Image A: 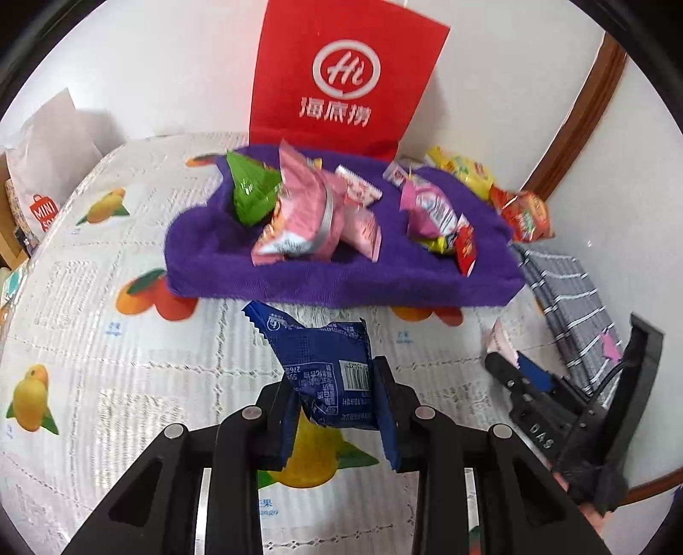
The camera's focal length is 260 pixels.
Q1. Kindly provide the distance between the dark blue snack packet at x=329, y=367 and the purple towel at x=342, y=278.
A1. 106 millimeters.

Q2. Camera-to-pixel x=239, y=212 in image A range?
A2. 222 millimeters.

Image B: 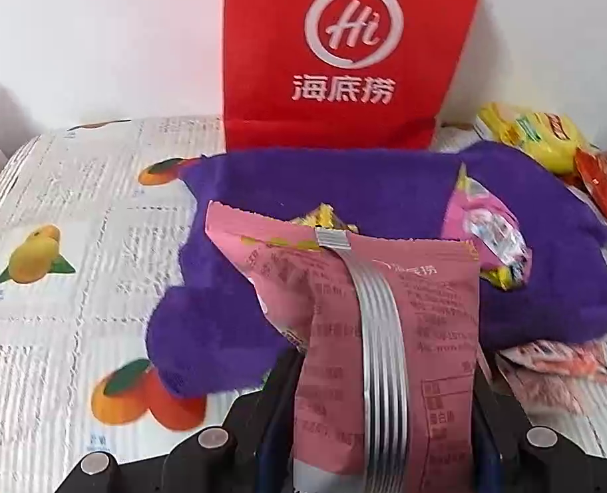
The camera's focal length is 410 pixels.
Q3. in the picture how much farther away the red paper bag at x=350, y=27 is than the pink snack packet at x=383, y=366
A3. 237 millimeters.

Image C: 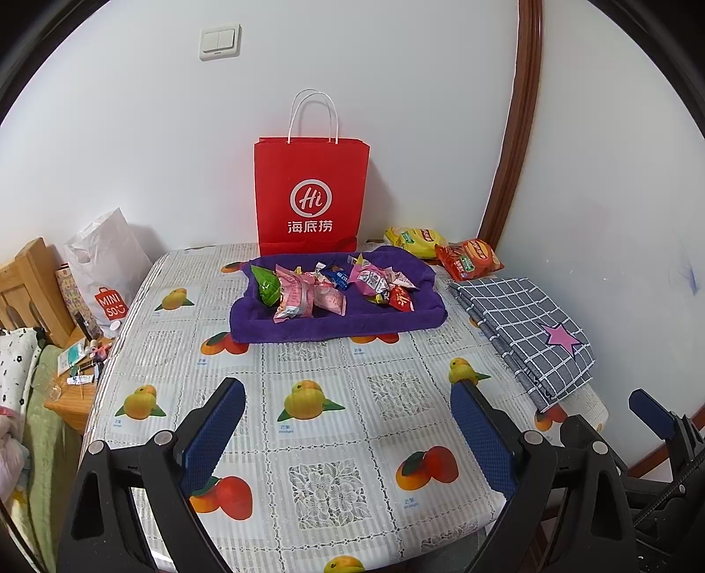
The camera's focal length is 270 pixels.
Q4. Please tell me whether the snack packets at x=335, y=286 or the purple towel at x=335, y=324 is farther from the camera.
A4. The snack packets.

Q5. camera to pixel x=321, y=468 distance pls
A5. 267 millimeters.

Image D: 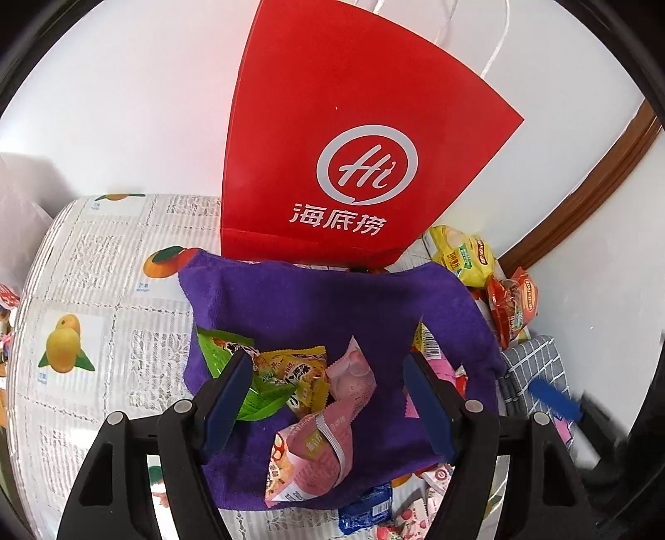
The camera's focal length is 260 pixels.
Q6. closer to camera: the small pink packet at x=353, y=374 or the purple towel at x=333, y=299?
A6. The small pink packet.

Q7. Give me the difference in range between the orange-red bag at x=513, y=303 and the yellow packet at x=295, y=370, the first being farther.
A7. 173 millimeters.

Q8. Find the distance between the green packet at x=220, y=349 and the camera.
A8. 169 millimeters.

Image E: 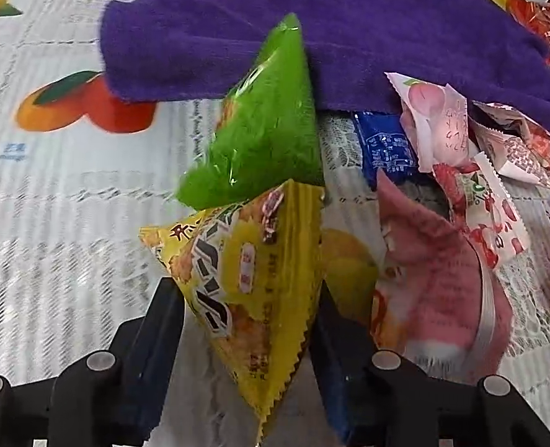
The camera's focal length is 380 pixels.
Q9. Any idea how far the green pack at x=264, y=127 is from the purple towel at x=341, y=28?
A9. 193 millimeters.

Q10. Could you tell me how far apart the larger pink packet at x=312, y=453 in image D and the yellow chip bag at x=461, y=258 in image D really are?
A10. 359 millimeters.

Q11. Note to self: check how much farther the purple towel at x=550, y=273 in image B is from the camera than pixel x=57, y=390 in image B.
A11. 85 millimeters.

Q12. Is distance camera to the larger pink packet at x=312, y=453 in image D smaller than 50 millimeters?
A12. No.

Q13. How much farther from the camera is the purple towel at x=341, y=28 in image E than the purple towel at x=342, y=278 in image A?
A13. 79 millimeters.

